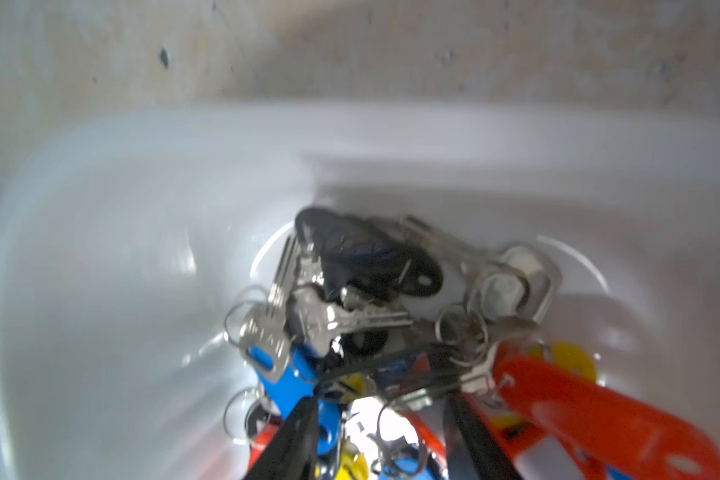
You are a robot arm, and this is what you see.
Q: TCP to the silver key near [328, 320], side/vertical/depth components?
A: left 1.5 cm, up 2.4 cm and forward 1.6 cm
B: left 1.5 cm, down 2.4 cm and forward 1.6 cm
A: A
